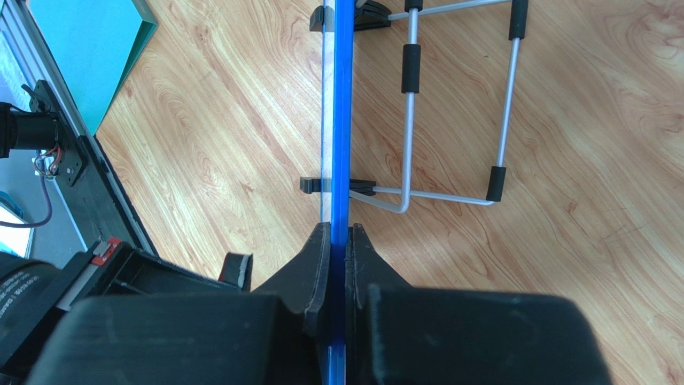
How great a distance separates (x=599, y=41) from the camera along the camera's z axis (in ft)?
0.76

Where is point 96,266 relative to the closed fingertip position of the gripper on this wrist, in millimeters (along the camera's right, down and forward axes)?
(-151, 30, 65)

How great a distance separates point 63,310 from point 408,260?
0.825 feet

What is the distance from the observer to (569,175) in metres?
0.25

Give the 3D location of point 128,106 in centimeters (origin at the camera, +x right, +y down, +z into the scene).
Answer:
(-31.0, -12.6, 50.6)

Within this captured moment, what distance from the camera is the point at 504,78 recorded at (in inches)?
10.29

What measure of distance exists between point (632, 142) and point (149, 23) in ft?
1.74

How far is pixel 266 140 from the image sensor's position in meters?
0.38

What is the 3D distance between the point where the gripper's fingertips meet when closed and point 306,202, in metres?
0.21

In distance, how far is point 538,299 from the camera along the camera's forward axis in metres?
0.03

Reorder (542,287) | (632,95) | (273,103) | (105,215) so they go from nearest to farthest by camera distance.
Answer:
1. (632,95)
2. (542,287)
3. (273,103)
4. (105,215)

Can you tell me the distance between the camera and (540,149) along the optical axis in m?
0.25

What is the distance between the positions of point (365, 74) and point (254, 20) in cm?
15.3

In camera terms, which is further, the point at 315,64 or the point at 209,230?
the point at 209,230

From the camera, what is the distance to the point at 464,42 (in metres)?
0.27

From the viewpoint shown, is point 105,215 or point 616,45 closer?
point 616,45

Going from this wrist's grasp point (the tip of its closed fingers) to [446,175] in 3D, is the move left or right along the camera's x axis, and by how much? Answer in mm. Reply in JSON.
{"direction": "right", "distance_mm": 92}

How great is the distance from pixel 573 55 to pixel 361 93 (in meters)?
0.17

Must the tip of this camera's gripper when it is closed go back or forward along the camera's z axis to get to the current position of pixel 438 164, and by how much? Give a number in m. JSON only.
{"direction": "forward", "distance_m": 0.142}

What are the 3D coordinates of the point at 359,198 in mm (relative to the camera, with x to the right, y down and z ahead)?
(20, 6, 317)

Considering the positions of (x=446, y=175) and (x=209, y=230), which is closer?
(x=446, y=175)

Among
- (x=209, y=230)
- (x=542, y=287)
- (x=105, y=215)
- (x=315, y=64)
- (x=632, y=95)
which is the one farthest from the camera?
(x=105, y=215)

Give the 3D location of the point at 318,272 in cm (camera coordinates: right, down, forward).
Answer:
(-0.5, 2.2, 9.2)

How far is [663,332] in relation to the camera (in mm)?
228

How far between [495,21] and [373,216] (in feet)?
0.61

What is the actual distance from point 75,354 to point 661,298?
0.31 m

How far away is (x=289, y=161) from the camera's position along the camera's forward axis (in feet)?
1.21
